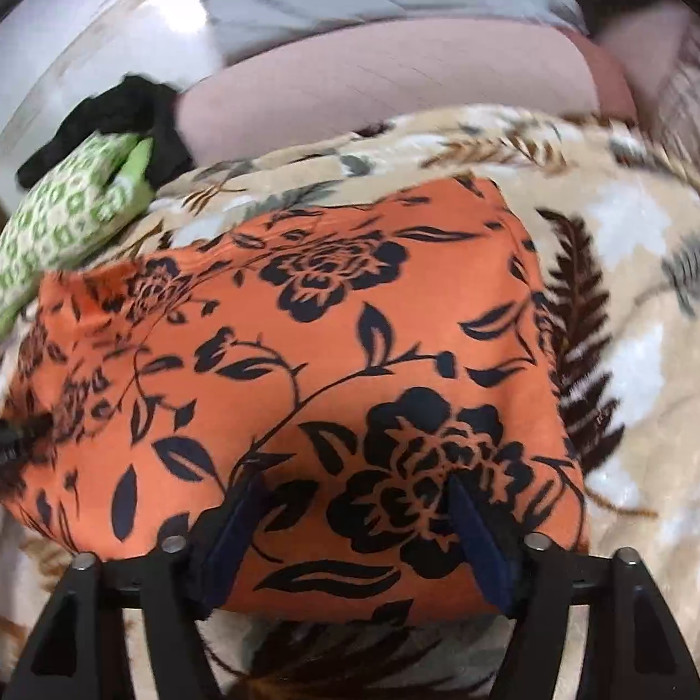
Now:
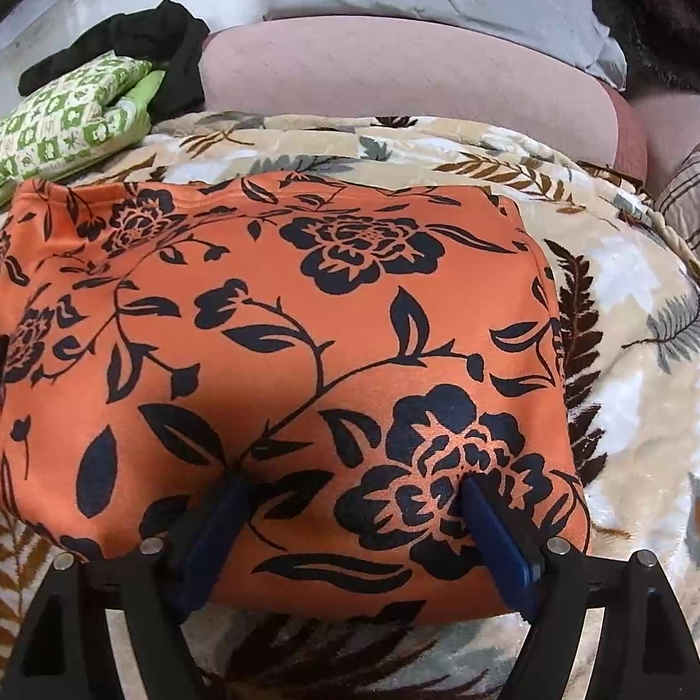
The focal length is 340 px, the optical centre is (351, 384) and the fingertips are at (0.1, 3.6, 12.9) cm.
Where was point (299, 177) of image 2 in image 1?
[283, 214]
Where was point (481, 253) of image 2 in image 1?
[448, 246]
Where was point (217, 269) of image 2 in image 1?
[211, 321]
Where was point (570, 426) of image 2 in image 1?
[576, 403]
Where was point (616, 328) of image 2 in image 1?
[624, 283]
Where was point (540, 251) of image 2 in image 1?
[519, 225]
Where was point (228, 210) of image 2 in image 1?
[223, 264]
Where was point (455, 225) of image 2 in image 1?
[423, 224]
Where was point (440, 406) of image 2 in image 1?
[411, 409]
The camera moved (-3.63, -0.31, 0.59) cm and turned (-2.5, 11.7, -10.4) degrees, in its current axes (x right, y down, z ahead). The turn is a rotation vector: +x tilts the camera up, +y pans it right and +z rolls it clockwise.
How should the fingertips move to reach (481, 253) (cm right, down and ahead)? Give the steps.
In image 1: (448, 246)
Lens distortion: large, but it mostly cancels out here
Without the rotation = (448, 246) rotated by (2.5, -11.7, 10.4) degrees = (401, 248)
Parallax in x = 401 − 481 = -80 px
Pixels from centre = 401 − 351 = 50 px
Depth = (focal length × move right − pixels from centre × move ahead) / parallax = (340 × (-3.63) − 50 × 0.59) / (-80) = (-1234.2 − 29.5) / (-80) = -1263.7 / (-80) = 15.8 cm
Right of the camera ≈ 6.8 cm
Down from the camera ≈ -6.9 cm
Offset = (right, down, depth) − fingertips = (6.8, -6.9, 15.8) − (0.1, 3.6, 12.9) = (6.7, -10.5, 2.9) cm
Between the fingers? no
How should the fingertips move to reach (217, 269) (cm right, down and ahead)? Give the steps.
In image 1: (211, 321)
Lens distortion: large, but it mostly cancels out here
Without the rotation = (211, 321) rotated by (2.5, -11.7, 10.4) degrees = (137, 263)
Parallax in x = 137 − 217 = -80 px
Pixels from centre = 137 − 351 = -214 px
Depth = (focal length × move right − pixels from centre × move ahead) / parallax = (340 × (-3.63) − (-214) × 0.59) / (-80) = (-1234.2 − (-126.26)) / (-80) = -1107.94 / (-80) = 13.8 cm
Right of the camera ≈ -6.0 cm
Down from the camera ≈ -5.2 cm
Offset = (right, down, depth) − fingertips = (-6.0, -5.2, 13.8) − (0.1, 3.6, 12.9) = (-6.1, -8.8, 0.9) cm
Between the fingers? no
